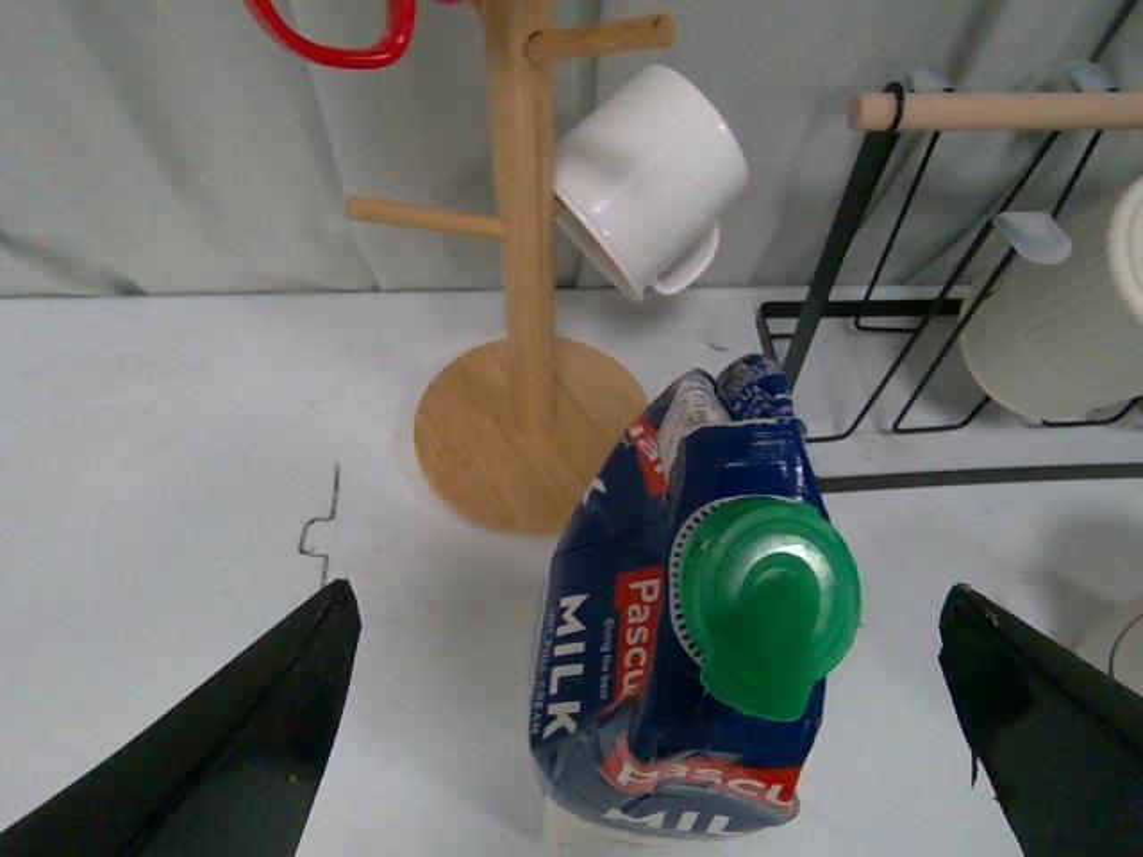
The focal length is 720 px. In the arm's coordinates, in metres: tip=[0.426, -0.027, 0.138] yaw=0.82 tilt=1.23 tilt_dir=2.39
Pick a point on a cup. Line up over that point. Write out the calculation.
Cup: at (652, 168)
Where the gripper would land: (604, 720)
Offset right in the image ≈ 0.020 m
Offset up in the image ≈ 0.200 m
Image right, in the arm's axes = (cos(yaw), sin(yaw)) = (cos(0.82), sin(0.82)) = (0.682, 0.731)
Image up, in the arm's axes = (-sin(yaw), cos(yaw)) = (-0.731, 0.682)
Move = offset right × image right + offset up × image up = 0.020 × (0.682, 0.731) + 0.200 × (-0.731, 0.682) = (-0.133, 0.151) m
New position = tip + move = (0.426, -0.027) + (-0.133, 0.151) = (0.293, 0.124) m
Length of the move = √((-0.133)² + 0.151²) = 0.201 m
Lined up before moving (within 0.02 m)? 0.201 ≥ 0.02, so no
